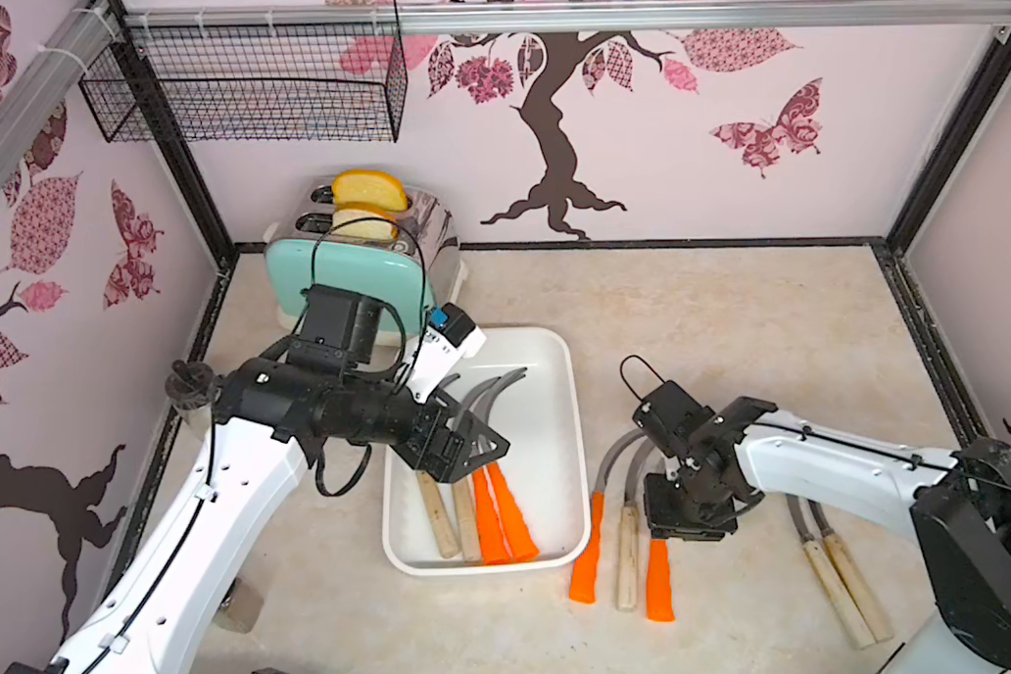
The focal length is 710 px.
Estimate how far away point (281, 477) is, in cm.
49.9
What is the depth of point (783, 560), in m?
0.888
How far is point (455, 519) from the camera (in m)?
0.913
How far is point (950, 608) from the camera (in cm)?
49.2
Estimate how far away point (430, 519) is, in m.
0.906
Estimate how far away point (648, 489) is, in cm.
81.5
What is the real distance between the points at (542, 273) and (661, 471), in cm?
40.7
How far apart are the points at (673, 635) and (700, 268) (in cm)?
60.2
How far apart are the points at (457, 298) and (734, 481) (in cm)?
58.6
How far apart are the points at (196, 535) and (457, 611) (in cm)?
47.6
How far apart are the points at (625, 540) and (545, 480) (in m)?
0.133
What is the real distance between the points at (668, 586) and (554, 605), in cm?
14.1
